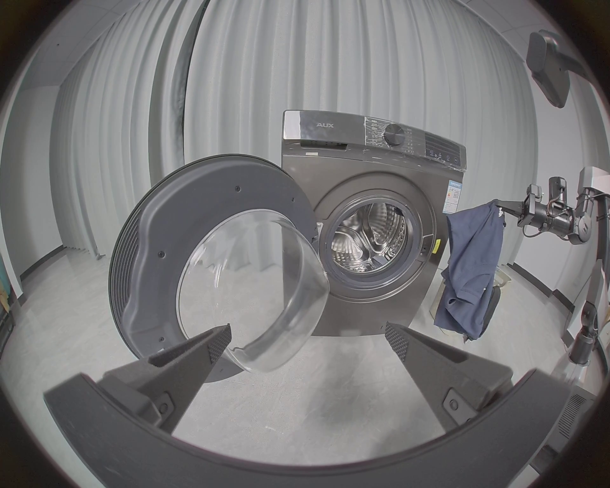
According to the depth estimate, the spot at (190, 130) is 0.780 m from the camera.
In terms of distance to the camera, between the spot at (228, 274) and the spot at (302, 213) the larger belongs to the spot at (302, 213).
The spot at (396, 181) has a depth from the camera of 0.432 m.
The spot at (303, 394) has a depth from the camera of 0.463 m.
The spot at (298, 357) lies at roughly 0.604 m from the camera.
